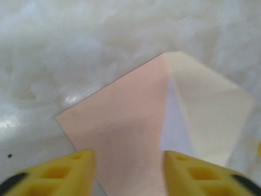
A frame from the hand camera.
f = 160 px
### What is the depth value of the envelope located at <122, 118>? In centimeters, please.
13.8

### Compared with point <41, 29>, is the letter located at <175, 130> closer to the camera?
no

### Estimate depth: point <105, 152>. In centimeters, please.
13.1

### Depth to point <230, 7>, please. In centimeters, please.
20.8

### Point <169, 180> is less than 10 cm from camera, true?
yes

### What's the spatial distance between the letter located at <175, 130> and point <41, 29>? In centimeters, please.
14.5

